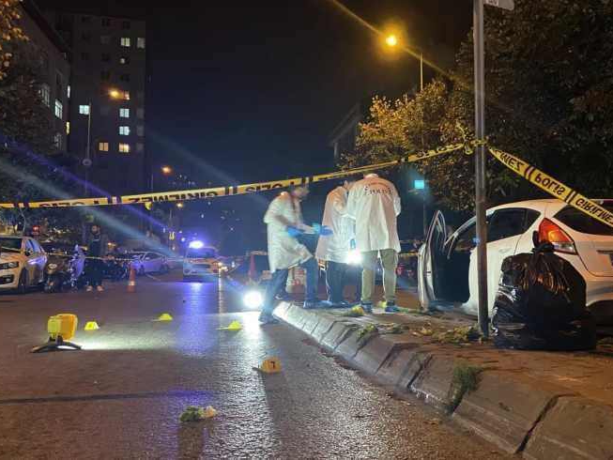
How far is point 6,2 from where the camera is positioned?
12725 millimetres

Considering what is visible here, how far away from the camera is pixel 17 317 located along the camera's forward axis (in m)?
10.8

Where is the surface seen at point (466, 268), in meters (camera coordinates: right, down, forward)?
(2.12, 0.52, 8.09)

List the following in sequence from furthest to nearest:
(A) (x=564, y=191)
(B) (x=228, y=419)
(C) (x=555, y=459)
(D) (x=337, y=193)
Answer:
(D) (x=337, y=193)
(A) (x=564, y=191)
(B) (x=228, y=419)
(C) (x=555, y=459)

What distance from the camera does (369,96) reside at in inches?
1905

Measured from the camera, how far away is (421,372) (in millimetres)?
5119

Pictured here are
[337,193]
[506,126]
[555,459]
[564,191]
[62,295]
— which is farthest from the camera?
[62,295]

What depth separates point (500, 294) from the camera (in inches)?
219

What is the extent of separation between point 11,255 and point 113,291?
10.0 ft

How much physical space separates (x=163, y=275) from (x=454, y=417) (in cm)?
3231

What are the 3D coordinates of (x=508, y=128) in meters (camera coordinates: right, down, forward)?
(3.98, -2.01, 12.00)

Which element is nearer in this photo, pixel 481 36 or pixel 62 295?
pixel 481 36

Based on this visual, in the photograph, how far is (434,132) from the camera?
21271 millimetres

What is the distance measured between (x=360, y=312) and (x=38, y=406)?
455 cm

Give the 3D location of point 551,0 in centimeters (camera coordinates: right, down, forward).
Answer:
(380, -356, 943)

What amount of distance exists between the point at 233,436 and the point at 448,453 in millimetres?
1339

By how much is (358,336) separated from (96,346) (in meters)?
3.16

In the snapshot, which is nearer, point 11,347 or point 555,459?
point 555,459

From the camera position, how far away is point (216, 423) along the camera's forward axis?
4186mm

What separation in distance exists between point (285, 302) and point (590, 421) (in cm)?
821

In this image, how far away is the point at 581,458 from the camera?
306 cm

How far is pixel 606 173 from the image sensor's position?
13.5 meters
